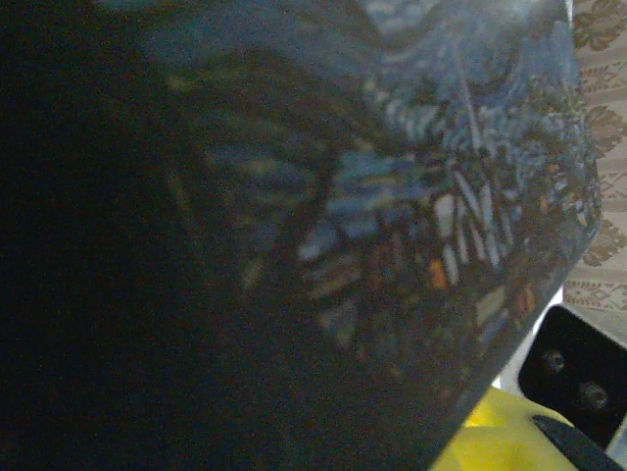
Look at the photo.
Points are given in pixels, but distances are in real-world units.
Operator: If I drew a straight line from the point at (276, 199) to the point at (592, 281), how long would it be? Reply in plain English.
Robot: The segment joining the point at (276, 199) and the point at (592, 281) has a length of 58.5 centimetres.
Operator: Please tell me whether the point at (567, 318) or the point at (306, 421) is farther from the camera. Reply in plain English.
Robot: Comparing how far the point at (567, 318) and the point at (306, 421) are from the camera, the farther is the point at (567, 318).
Operator: Please report the distance between the lens and the point at (554, 350). Reply in plain English.
Robot: The estimated depth of the point at (554, 350) from the camera is 14.3 centimetres.
